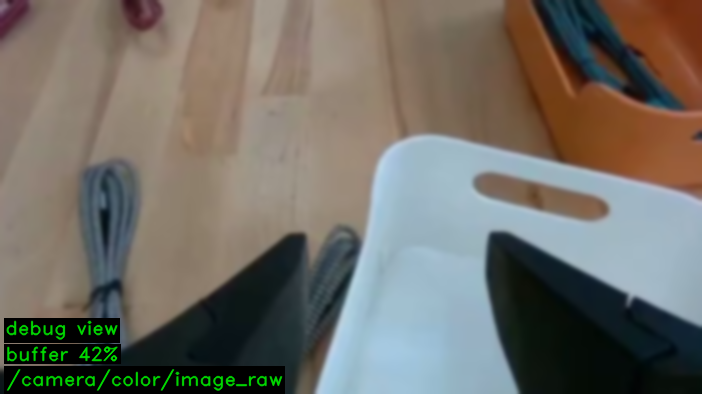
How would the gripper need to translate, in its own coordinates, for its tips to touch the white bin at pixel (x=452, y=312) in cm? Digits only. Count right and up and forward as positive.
(+3.3, -9.6, +11.8)

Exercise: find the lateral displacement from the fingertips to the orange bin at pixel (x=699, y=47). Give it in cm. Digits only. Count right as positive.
+22.1

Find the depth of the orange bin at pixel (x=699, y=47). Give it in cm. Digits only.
35.7

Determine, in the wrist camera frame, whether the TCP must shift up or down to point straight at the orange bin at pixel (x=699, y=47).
up

